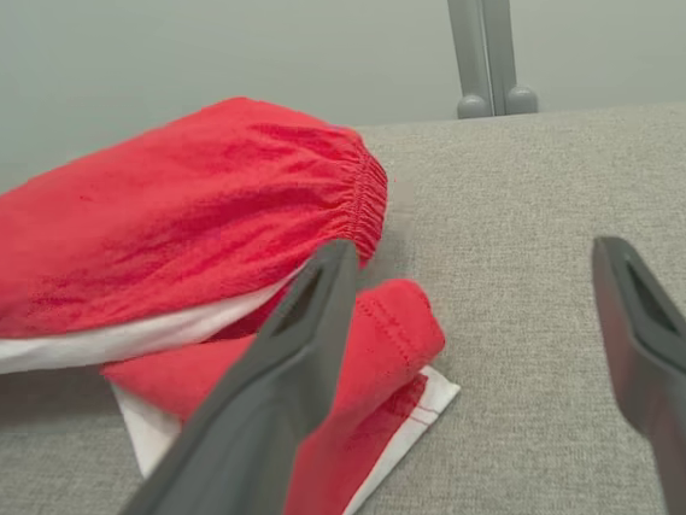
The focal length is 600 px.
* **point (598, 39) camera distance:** 63.9 centimetres
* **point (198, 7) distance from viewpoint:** 73.0 centimetres
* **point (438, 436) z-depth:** 21.0 centimetres
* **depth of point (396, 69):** 71.8 centimetres
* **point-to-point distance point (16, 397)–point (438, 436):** 19.1 centimetres
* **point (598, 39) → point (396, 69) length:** 24.6 centimetres
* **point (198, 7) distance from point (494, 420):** 67.2 centimetres
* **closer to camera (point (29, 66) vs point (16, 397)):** point (16, 397)
